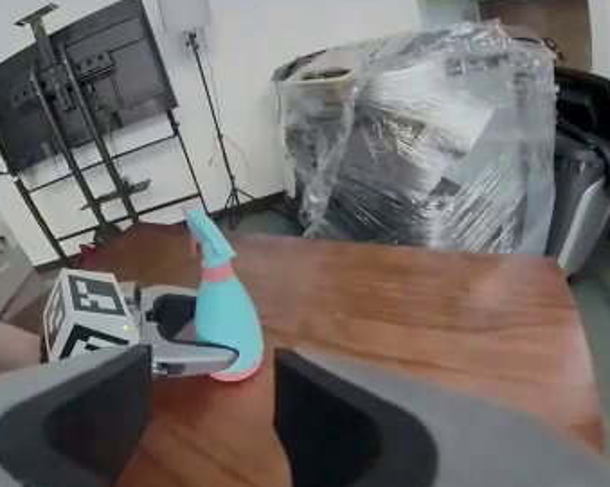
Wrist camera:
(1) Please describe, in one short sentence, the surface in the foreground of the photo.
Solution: The surface is a reddish-brown wooden tabletop.
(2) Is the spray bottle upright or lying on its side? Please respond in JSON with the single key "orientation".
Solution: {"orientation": "upright"}
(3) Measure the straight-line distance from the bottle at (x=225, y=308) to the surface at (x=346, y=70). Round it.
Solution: It's about 47 centimetres.
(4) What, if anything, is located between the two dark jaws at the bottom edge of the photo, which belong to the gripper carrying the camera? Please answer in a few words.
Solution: Nothing; the jaws are empty.
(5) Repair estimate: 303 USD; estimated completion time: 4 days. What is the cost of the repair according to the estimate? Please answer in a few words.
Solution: 303 USD
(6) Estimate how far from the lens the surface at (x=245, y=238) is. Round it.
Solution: The depth is 56 centimetres.
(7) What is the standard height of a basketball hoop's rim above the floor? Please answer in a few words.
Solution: 10 feet (about 3.05 metres)
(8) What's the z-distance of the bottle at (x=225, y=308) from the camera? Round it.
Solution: Roughly 27 centimetres from the viewpoint.
